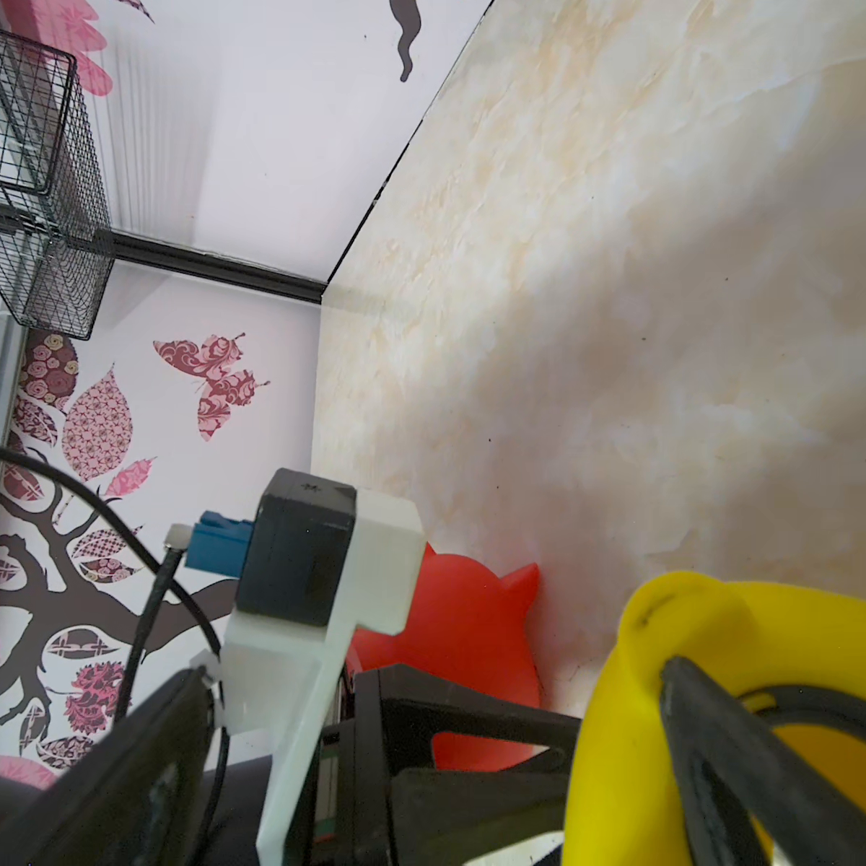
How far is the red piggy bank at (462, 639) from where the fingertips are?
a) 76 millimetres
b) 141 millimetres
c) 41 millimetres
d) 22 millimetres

b

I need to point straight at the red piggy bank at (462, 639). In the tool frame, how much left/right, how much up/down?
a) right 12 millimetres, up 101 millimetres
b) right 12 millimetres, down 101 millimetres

b

